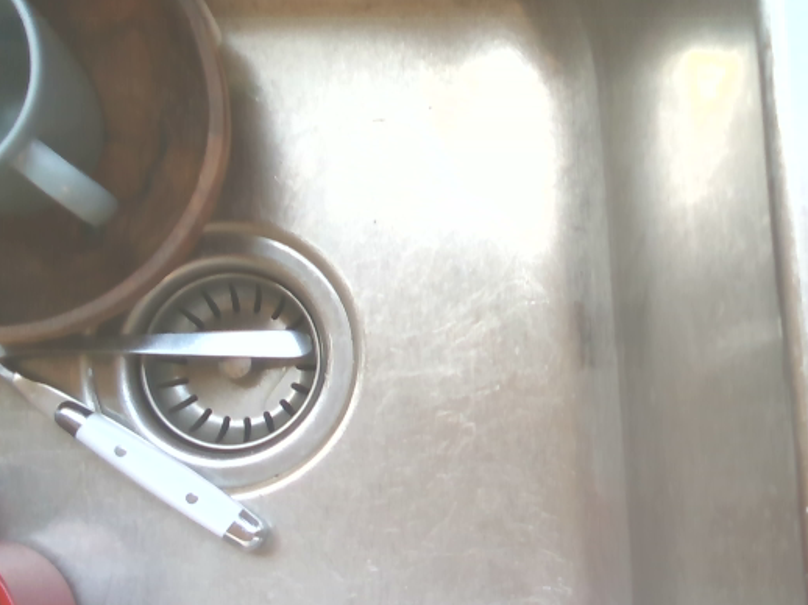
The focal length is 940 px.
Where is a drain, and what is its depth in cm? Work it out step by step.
Pixel: (233, 404)
Endpoints: (217, 277), (243, 448)
Size in the image = √((243 - 217)² + (448 - 277)²) = 173 px
Actual size ≈ 7.6 cm
Depth = focal length · actual size / size in the image = 940 · 7.6 / 173 = 41.3 cm
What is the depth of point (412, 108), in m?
0.416
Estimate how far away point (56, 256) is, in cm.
40.1
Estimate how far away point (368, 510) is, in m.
0.405
